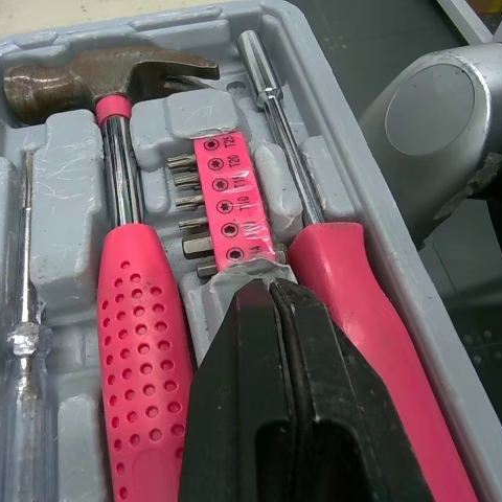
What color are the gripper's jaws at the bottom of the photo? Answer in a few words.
Black
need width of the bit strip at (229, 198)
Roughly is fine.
Around 16 millimeters.
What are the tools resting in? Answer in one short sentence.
They are resting in a grey molded plastic case.
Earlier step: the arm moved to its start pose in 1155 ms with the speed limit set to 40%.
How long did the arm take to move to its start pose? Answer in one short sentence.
The arm took 1155 ms to move to its start pose.
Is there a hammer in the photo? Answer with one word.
Yes
